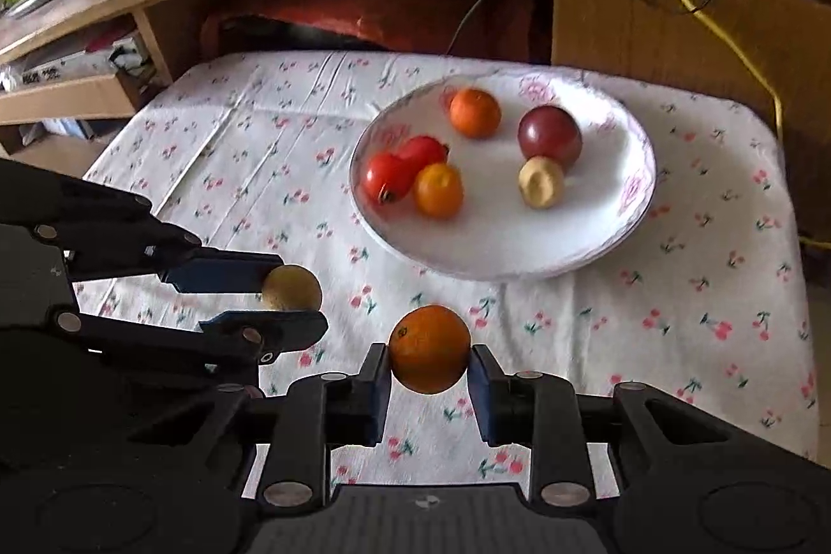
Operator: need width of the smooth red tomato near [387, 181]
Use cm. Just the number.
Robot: 2.8
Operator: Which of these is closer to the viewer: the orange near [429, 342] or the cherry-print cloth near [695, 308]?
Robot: orange
